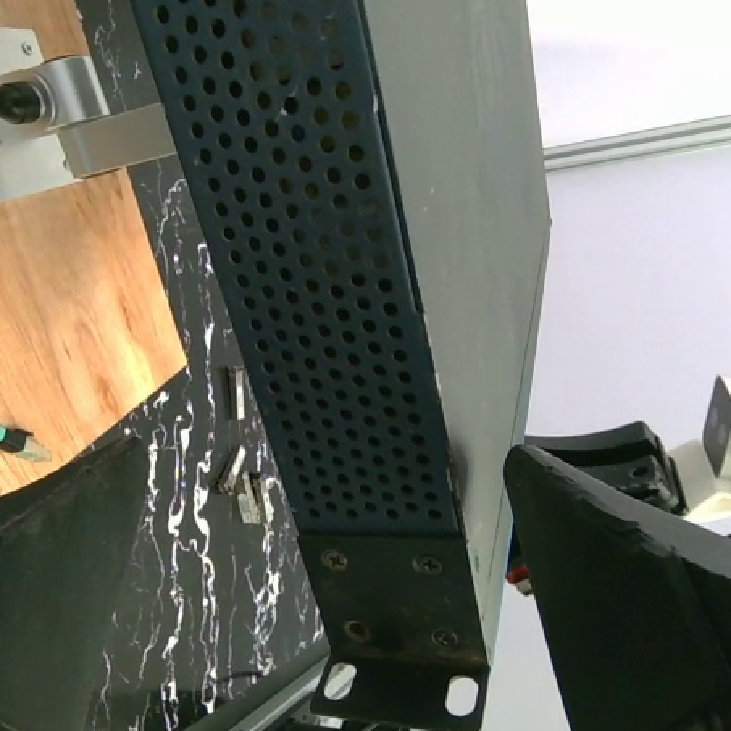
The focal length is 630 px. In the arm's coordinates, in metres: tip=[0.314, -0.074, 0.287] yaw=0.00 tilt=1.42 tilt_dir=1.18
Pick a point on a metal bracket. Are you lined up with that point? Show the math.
Metal bracket: at (31, 126)
Where the gripper would land if lowered vertically: (325, 455)
Error right in the image ≈ 0.088 m, after correcting for the viewing angle (in raw pixels, the point is left of the landing spot)
Error up in the image ≈ 0.220 m
Image right, in the arm's axes = (cos(yaw), sin(yaw)) = (cos(0.00), sin(0.00)) = (1.000, 0.000)
Image up, in the arm's axes = (-sin(yaw), cos(yaw)) = (0.000, 1.000)
Move = error right × image right + error up × image up = 0.088 × (1.000, 0.000) + 0.220 × (0.000, 1.000) = (0.088, 0.220) m
New position = tip + move = (0.314, -0.074) + (0.088, 0.220) = (0.402, 0.146) m
Length of the move = √(0.088² + 0.220²) = 0.237 m
Lined up (within 0.02 m)? 0.237 ≥ 0.02, so no
